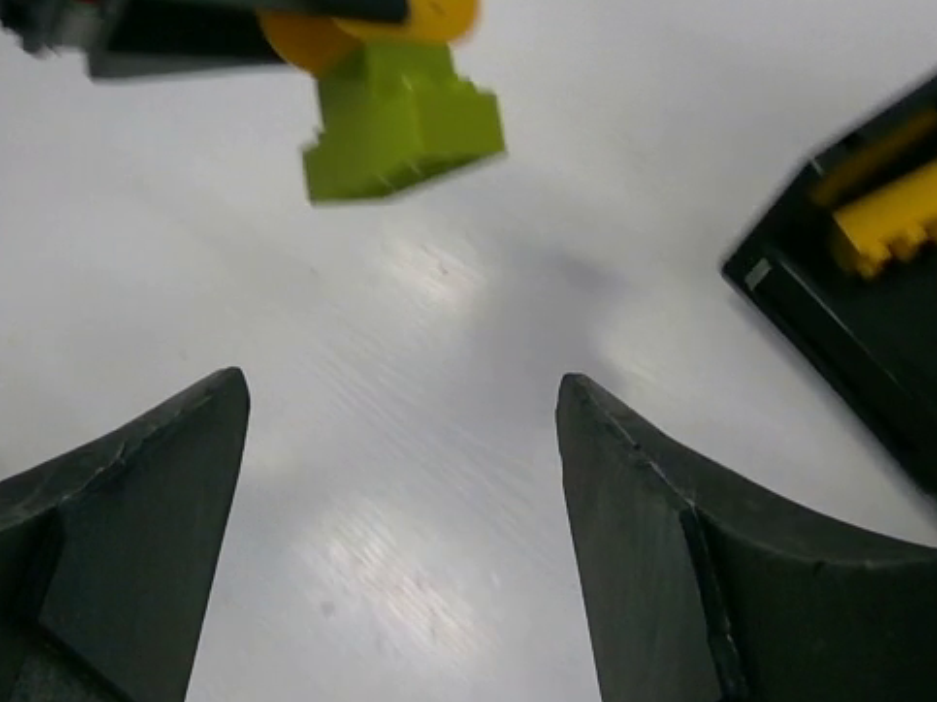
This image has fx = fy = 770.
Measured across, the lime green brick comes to 5.2 centimeters.
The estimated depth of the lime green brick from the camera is 20.4 centimeters.
